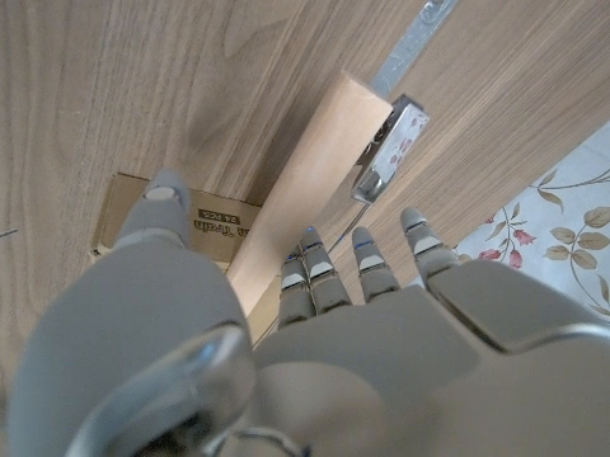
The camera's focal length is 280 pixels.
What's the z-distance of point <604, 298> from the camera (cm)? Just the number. 29.0
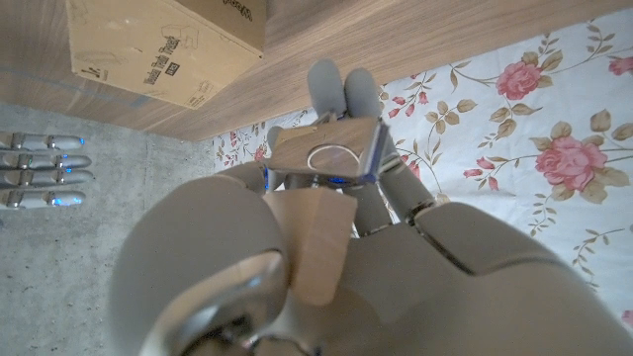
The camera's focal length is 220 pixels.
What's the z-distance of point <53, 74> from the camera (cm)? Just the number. 40.3
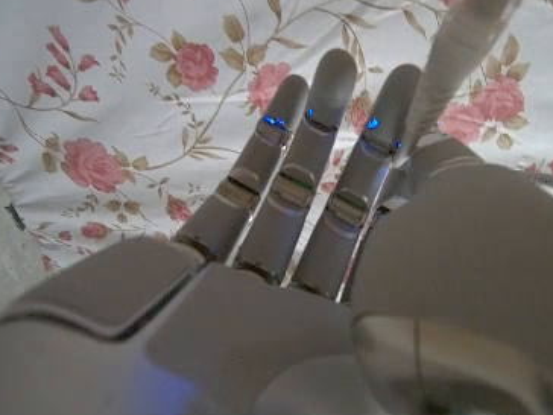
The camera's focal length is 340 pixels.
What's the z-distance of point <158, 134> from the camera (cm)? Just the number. 44.7
